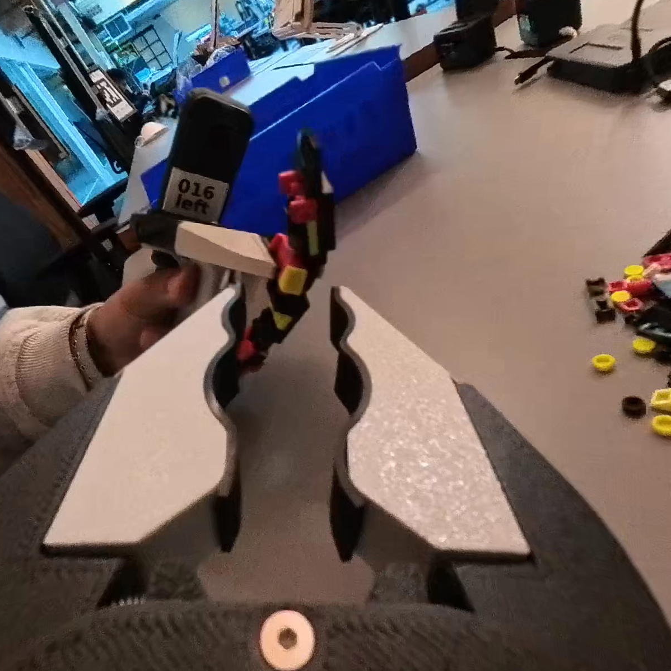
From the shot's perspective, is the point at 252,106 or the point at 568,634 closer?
the point at 568,634

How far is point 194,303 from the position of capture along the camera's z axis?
0.214 metres

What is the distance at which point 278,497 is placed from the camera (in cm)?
23.0

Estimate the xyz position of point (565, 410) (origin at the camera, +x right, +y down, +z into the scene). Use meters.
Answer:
(0.096, 0.031, 0.205)

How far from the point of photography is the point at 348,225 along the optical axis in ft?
1.409

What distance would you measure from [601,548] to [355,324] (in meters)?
0.065

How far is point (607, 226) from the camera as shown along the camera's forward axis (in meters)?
0.281

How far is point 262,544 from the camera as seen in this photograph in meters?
0.213

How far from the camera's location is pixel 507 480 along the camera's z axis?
0.250 ft

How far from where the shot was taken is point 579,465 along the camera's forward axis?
0.185m

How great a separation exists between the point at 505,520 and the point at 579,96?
0.471 metres

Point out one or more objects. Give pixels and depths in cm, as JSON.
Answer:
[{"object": "blue bin", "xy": [367, 119], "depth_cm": 44.5}, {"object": "flat black box", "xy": [596, 61], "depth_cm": 40.9}, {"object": "grey tabletop", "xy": [567, 198], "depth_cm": 31.7}]

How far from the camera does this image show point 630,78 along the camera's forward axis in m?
0.385

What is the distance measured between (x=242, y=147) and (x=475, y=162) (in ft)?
0.741

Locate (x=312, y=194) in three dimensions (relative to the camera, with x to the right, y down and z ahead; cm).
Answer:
(-0.9, -4.6, 14.3)

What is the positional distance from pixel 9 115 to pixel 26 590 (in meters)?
0.748

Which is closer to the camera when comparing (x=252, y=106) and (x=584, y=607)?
(x=584, y=607)
